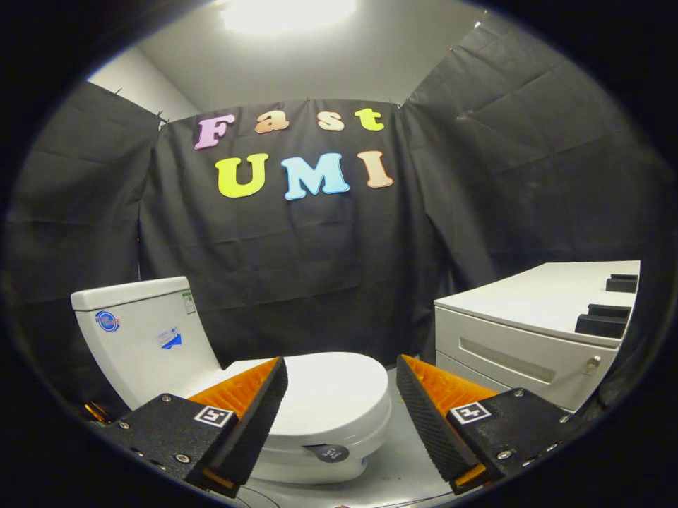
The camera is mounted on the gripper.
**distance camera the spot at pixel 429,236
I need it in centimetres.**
~129 cm

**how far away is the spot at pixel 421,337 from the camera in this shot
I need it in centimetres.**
~128 cm

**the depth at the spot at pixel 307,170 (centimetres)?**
~130 cm

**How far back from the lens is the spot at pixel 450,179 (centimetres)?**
~108 cm

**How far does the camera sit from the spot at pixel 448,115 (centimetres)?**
~101 cm

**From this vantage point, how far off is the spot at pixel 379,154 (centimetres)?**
~140 cm

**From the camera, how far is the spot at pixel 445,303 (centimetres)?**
~42 cm

